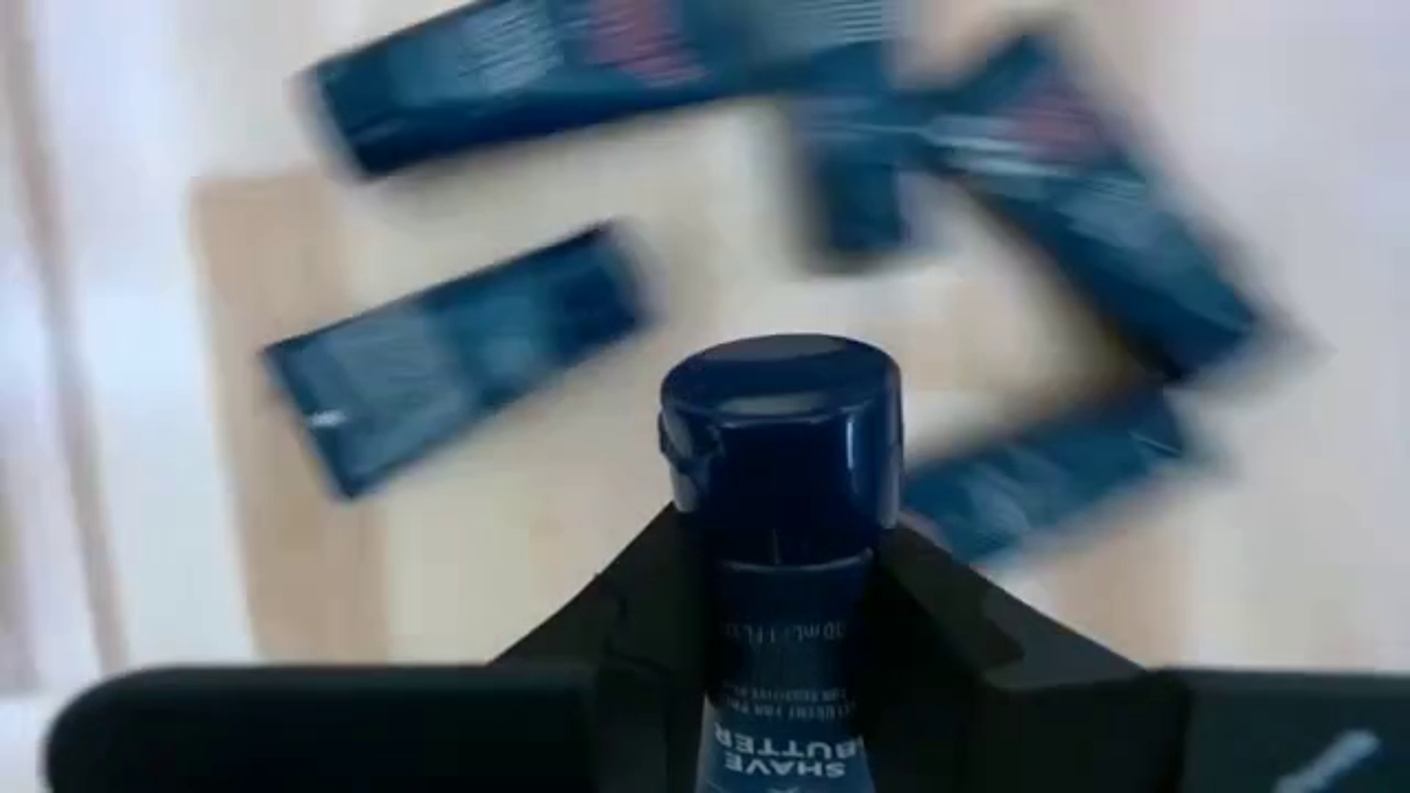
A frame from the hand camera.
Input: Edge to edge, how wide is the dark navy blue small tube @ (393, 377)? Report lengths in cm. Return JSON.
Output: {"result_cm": 3.2}
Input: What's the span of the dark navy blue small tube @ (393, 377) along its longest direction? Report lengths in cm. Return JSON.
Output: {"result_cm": 9.4}
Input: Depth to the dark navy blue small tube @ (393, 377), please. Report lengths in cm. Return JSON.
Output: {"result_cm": 17.6}
